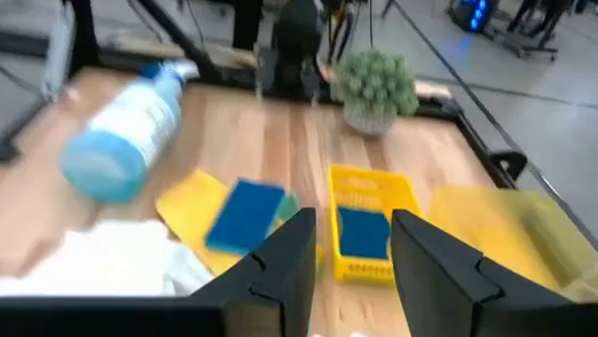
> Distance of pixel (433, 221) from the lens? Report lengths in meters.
Around 0.478m
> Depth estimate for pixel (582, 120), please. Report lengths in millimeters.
Around 3119mm
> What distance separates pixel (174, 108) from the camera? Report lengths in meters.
Around 0.527m
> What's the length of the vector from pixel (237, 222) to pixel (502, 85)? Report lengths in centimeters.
Around 368.7cm
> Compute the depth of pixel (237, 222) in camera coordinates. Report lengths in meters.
Around 0.436m
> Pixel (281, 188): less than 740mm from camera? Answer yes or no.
Yes
